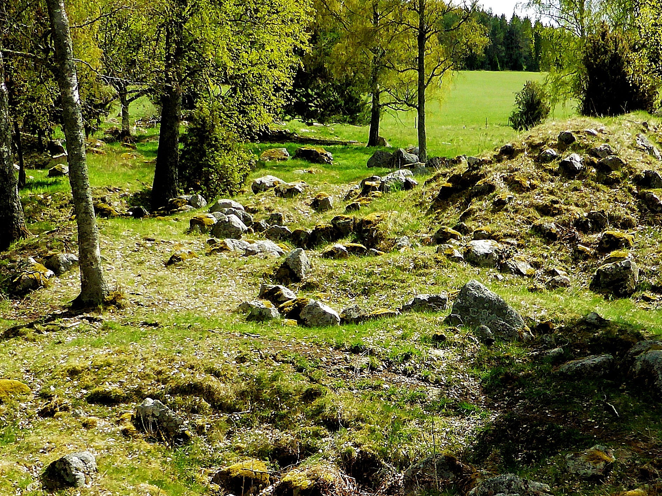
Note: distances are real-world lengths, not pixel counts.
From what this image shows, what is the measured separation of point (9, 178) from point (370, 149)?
71.0ft

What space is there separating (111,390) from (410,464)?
4502 mm

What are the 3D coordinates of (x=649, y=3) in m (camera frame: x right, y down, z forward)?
(10.87, -8.35, 21.19)

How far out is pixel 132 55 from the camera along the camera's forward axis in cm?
2116

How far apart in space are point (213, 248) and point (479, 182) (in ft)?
26.4

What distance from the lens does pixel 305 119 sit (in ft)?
164

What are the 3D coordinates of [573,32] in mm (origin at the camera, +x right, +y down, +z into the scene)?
(12558, -11140, 32810)

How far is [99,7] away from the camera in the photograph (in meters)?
22.1

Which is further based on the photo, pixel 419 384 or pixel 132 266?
pixel 132 266

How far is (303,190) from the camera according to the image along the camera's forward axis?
25.1 meters

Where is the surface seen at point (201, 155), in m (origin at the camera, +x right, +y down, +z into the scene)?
(-3.98, -3.07, 23.05)

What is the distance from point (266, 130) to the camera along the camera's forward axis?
32.9 m

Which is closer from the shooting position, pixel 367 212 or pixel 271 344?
pixel 271 344

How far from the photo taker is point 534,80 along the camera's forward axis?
42372 millimetres

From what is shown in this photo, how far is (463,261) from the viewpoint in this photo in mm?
16537

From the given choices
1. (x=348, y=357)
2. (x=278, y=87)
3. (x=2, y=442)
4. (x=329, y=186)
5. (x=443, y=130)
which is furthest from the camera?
(x=443, y=130)

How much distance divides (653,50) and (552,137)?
5519 millimetres

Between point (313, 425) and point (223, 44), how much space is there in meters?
13.5

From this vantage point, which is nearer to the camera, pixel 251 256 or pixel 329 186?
pixel 251 256

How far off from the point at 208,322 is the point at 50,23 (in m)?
7.18

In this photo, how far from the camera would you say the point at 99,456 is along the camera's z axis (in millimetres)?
9234

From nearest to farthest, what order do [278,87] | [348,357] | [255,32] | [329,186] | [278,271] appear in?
1. [348,357]
2. [278,271]
3. [255,32]
4. [329,186]
5. [278,87]

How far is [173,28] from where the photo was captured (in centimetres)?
2010
